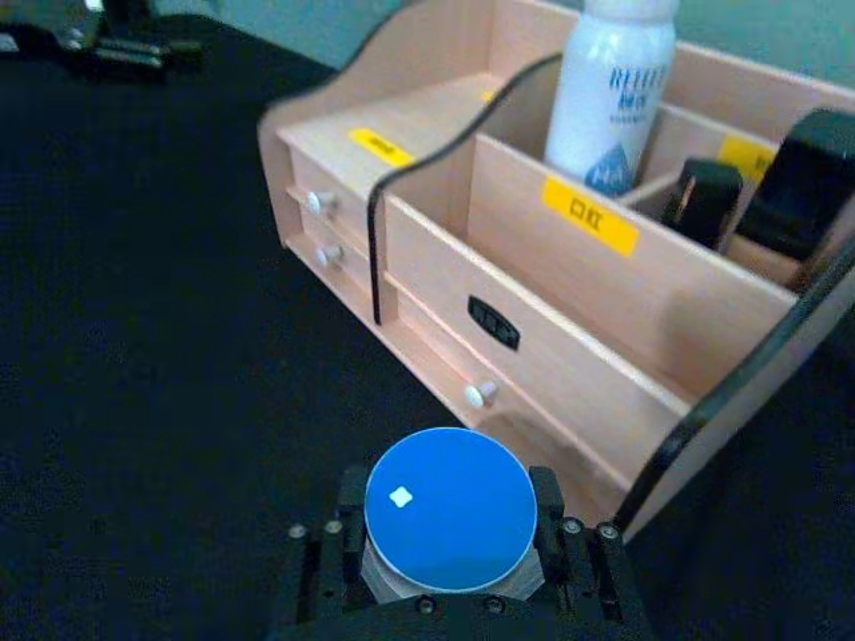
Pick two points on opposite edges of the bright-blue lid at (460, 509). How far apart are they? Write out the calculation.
Real span ≈ 4.6 cm
Opposite edges: (365, 509), (536, 509)
Apparent span = 536 − 365 = 171 px
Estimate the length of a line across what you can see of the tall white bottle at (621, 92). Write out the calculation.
Real span ≈ 4.3 cm
Opposite edges: (559, 77), (659, 102)
Apparent span = √((659 − 559)² + (102 − 77)²) = 103 px
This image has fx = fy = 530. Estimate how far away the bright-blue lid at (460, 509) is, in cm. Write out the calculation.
Depth = focal length × real span ÷ apparent span = 530 × 4.6 ÷ 171 = 14.3 cm
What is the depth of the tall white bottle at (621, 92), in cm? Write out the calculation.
Depth = focal length × real span ÷ apparent span = 530 × 4.3 ÷ 103 = 22.1 cm
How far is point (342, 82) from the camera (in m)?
0.321
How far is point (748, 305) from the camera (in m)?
0.186
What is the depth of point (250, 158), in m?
0.460
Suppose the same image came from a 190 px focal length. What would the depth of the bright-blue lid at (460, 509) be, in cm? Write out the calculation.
Depth = focal length × real span ÷ apparent span = 190 × 4.6 ÷ 171 = 5.1 cm
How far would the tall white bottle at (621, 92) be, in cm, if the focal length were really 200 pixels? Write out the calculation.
Depth = focal length × real span ÷ apparent span = 200 × 4.3 ÷ 103 = 8.3 cm
